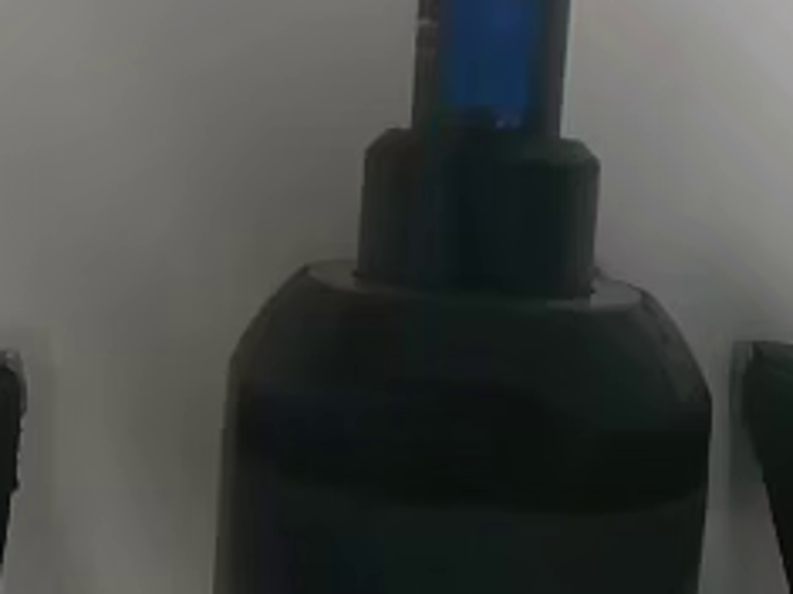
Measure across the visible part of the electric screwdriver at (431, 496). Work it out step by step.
True size ≈ 3.1 cm
Edge pixels: (219, 484), (704, 513)
Size in the image = √((704 − 219)² + (513 − 484)²) = 486 px
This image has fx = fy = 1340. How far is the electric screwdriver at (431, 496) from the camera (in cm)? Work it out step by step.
Distance = focal length × true size / size in the image = 1340 × 3.1 / 486 = 8.5 cm
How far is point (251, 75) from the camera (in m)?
0.102
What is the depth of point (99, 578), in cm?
10.8
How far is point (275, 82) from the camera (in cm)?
10.2
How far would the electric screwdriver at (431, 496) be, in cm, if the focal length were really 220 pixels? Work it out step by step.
Distance = focal length × true size / size in the image = 220 × 3.1 / 486 = 1.4 cm
